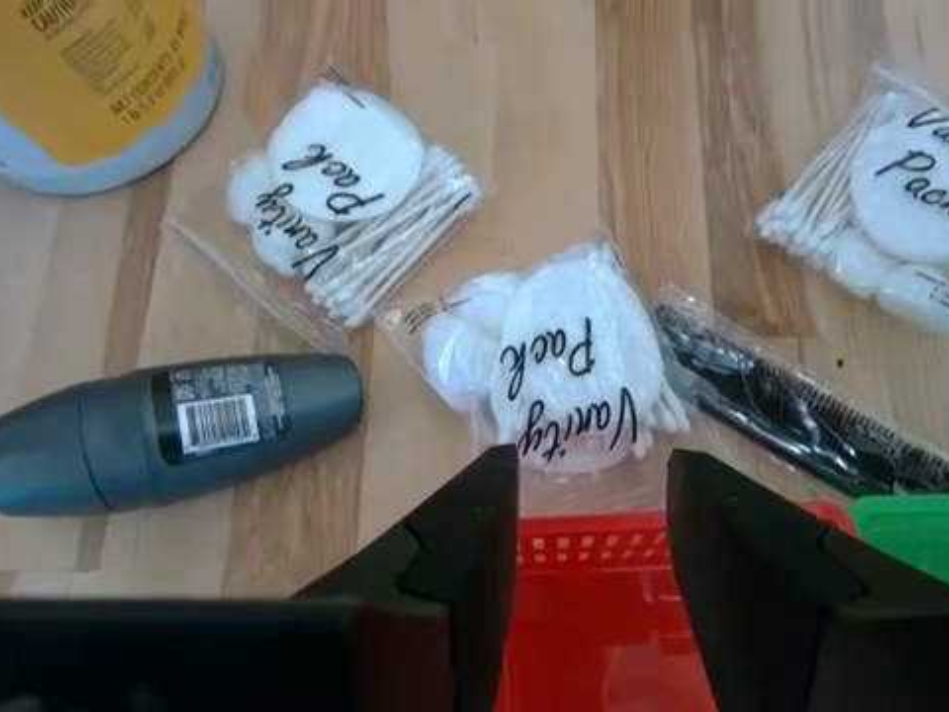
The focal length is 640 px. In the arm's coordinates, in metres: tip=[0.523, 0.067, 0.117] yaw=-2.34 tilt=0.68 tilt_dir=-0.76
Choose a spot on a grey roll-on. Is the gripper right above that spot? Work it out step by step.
Grey roll-on: pixel (167, 426)
Where the gripper would land: (573, 506)
Offset right in the picture ≈ -0.127 m
Offset up in the picture ≈ 0.025 m
Picture right, in the arm's axes = (cos(yaw), sin(yaw)) = (cos(-2.34), sin(-2.34)) = (-0.696, -0.718)
Picture up, in the arm's axes = (-sin(yaw), cos(yaw)) = (0.718, -0.696)
Move = offset right × picture right + offset up × picture up = -0.127 × (-0.696, -0.718) + 0.025 × (0.718, -0.696) = (0.106, 0.074) m
New position = tip + move = (0.523, 0.067) + (0.106, 0.074) = (0.629, 0.141) m
Length of the move = √(0.106² + 0.074²) = 0.129 m
Lined up (within 0.02 m)? 0.129 ≥ 0.02, so no
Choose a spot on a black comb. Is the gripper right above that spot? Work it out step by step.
Black comb: pixel (801, 406)
Where the gripper would land: (573, 506)
Offset right in the picture ≈ 0.088 m
Offset up in the picture ≈ 0.041 m
Picture right, in the arm's axes = (cos(yaw), sin(yaw)) = (cos(-2.34), sin(-2.34)) = (-0.696, -0.718)
Picture up, in the arm's axes = (-sin(yaw), cos(yaw)) = (0.718, -0.696)
Move = offset right × picture right + offset up × picture up = 0.088 × (-0.696, -0.718) + 0.041 × (0.718, -0.696) = (-0.032, -0.092) m
New position = tip + move = (0.523, 0.067) + (-0.032, -0.092) = (0.491, -0.025) m
Length of the move = √((-0.032)² + (-0.092)²) = 0.097 m
Lined up (within 0.02 m)? 0.097 ≥ 0.02, so no
